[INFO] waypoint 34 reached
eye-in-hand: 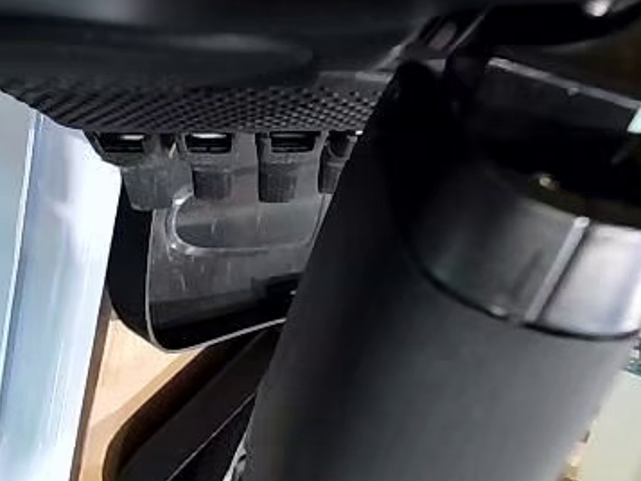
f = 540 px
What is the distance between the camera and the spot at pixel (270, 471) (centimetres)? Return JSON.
{"result_cm": 9.8}
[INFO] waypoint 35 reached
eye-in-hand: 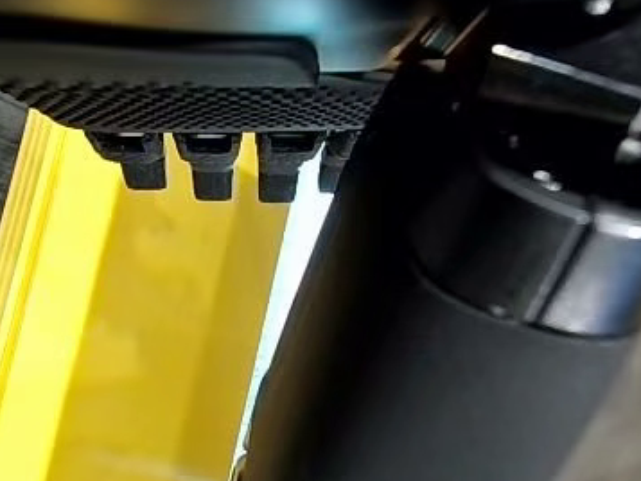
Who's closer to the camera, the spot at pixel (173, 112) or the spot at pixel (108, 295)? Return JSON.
{"result": "spot at pixel (173, 112)"}
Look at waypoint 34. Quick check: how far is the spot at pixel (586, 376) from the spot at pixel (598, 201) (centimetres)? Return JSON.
{"result_cm": 2.5}
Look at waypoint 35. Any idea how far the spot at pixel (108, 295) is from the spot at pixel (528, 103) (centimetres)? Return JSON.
{"result_cm": 61.8}
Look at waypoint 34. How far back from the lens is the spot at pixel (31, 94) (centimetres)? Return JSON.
{"result_cm": 7.6}
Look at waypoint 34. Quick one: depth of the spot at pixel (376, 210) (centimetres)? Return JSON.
{"result_cm": 7.3}
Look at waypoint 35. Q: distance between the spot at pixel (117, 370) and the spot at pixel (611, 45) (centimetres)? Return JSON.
{"result_cm": 66.3}
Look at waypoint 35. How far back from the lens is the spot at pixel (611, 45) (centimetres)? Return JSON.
{"result_cm": 5.5}
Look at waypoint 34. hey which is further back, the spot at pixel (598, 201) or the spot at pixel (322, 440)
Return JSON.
{"result": "spot at pixel (322, 440)"}
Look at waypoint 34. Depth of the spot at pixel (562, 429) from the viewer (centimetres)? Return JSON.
{"result_cm": 8.1}
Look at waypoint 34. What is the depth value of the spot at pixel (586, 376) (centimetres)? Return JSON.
{"result_cm": 7.6}
